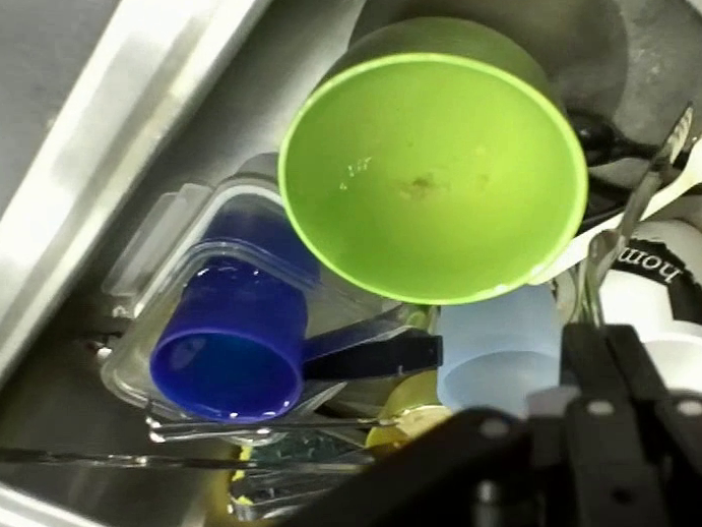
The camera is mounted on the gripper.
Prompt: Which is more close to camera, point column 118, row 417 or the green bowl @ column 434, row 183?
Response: That's the green bowl @ column 434, row 183.

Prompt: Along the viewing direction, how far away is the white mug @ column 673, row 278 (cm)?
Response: It's about 39.2 centimetres away.

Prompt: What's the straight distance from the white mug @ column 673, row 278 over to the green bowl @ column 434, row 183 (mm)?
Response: Somewhere around 142 millimetres.

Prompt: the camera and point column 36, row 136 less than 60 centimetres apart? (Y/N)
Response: Y.

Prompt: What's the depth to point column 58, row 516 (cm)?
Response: 50.7 centimetres, roughly.

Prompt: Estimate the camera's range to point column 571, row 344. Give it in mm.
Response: Roughly 154 millimetres.

